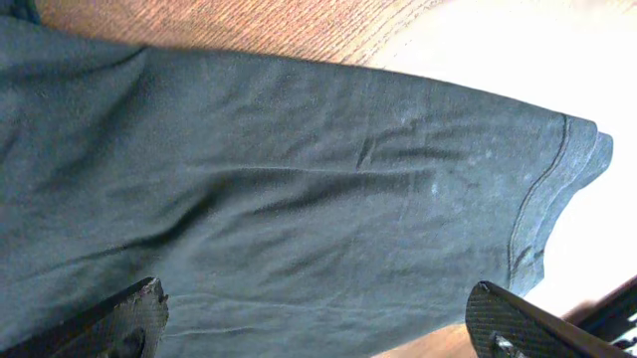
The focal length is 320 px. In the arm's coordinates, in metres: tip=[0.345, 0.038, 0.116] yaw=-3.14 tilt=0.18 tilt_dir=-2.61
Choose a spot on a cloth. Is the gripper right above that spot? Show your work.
Cloth: pixel (321, 190)
Where the gripper would land: (286, 169)
Error right in the image ≈ 0.023 m
Error up in the image ≈ -0.016 m
Image right, in the arm's axes = (cos(yaw), sin(yaw)) = (cos(-3.14), sin(-3.14)) = (-1.000, -0.002)
Image up, in the arm's axes = (-sin(yaw), cos(yaw)) = (0.002, -1.000)
Move = error right × image right + error up × image up = 0.023 × (-1.000, -0.002) + (-0.016) × (0.002, -1.000) = (-0.023, 0.016) m
Target = tip + move = (0.345, 0.038) + (-0.023, 0.016) = (0.322, 0.054) m
Length of the move = √((-0.023)² + 0.016²) = 0.028 m
Lined up (within 0.02 m)? 0.028 ≥ 0.02, so no
